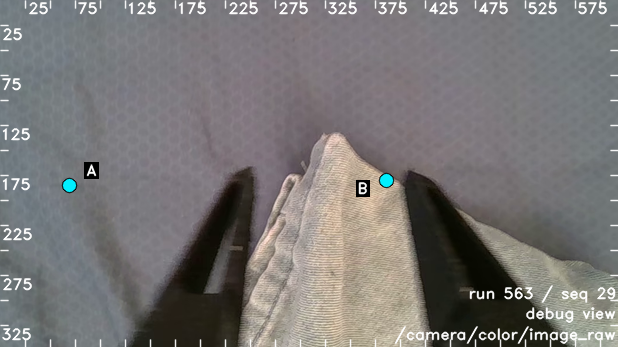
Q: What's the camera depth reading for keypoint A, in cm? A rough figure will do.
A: About 22 cm
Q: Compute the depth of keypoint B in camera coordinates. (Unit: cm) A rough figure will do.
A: About 23 cm
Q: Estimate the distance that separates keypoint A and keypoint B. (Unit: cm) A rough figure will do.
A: About 19 cm
